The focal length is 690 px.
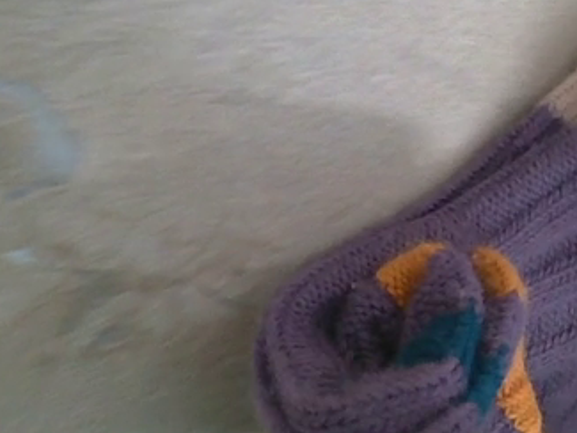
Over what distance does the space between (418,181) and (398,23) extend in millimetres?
23

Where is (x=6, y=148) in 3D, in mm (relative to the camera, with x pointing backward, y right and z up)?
(-74, -29, 7)

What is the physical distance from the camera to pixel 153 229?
0.276ft

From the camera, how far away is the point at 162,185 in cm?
8.3

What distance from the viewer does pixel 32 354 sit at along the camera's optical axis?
8.3 centimetres

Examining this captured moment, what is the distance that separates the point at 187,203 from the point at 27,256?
0.060 feet

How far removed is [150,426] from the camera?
9.4cm

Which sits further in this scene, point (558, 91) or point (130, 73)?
point (558, 91)

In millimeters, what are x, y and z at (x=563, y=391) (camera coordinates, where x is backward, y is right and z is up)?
(-121, 49, -31)

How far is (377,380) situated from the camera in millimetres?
78

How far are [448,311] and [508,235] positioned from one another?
0.02 m

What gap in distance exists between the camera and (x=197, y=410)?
0.10 meters

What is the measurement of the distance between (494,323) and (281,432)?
30mm

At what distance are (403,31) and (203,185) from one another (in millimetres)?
33

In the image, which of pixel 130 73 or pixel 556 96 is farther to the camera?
pixel 556 96

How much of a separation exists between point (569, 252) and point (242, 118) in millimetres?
55

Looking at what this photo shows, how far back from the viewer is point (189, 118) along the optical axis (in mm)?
81

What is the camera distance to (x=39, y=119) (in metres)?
0.07

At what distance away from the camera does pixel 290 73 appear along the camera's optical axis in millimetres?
85

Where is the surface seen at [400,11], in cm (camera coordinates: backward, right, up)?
(-8.9, 1.5, 2.7)
